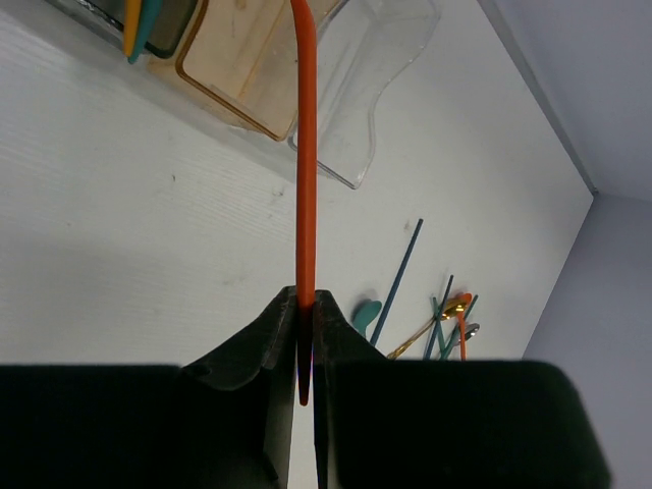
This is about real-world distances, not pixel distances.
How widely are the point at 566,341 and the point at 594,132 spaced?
48.7cm

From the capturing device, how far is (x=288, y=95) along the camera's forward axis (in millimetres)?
324

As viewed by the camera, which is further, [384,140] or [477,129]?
[477,129]

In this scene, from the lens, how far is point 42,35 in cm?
21.7

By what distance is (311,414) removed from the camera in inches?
18.75

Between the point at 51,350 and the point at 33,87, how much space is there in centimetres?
17.0

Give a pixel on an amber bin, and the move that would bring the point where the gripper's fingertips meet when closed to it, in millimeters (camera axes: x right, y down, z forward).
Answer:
(239, 76), offset (-55, -146, 143)

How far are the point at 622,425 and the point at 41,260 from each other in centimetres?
103.2

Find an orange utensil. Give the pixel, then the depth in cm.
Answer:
(303,173), 11.9 cm

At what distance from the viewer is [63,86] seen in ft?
0.753

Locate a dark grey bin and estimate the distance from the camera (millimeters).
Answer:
(168, 25), 198 millimeters

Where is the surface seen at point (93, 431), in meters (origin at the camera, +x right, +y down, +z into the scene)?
(-0.018, 0.014, 0.031)

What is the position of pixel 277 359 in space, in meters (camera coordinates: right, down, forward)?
(-0.010, 0.023, 0.086)

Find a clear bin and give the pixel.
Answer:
[382,87]

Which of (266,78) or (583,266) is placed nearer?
(266,78)

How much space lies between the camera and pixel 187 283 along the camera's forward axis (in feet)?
1.050

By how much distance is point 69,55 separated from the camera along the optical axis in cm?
22.7

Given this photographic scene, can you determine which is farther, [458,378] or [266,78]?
[266,78]

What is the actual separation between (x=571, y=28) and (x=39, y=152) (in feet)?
1.800

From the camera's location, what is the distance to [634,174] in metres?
0.754

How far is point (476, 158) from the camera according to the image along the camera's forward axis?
0.529 metres
